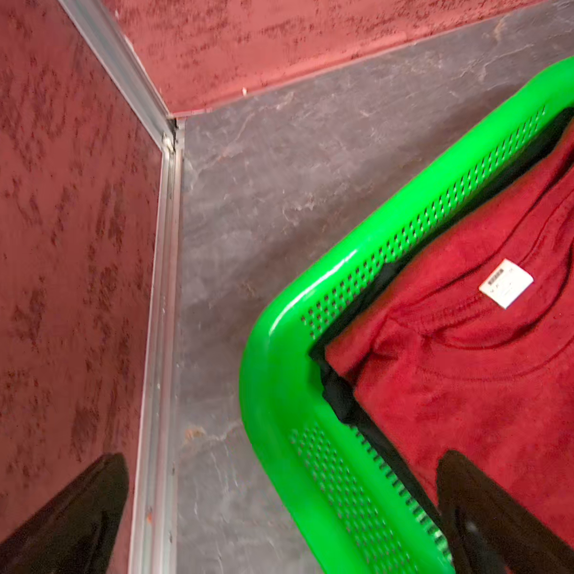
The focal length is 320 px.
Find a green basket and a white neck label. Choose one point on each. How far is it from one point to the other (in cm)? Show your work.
Green basket: pixel (271, 396), depth ~ 20.2 cm
White neck label: pixel (505, 283), depth ~ 22.0 cm
Offset in the image plane ~ 17.3 cm
Depth offset = 22.0 - 20.2 = 1.8 cm
Straight-line distance = sqrt(offset in the image plane**2 + depth offset**2) = sqrt(17.3**2 + 1.8**2) = 17.4 cm
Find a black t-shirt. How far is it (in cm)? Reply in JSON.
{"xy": [341, 396], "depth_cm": 23.5}
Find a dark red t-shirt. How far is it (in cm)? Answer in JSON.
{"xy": [568, 396], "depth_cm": 19.7}
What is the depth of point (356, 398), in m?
0.229
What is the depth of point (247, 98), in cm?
46.1
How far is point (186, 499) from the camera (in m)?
0.274
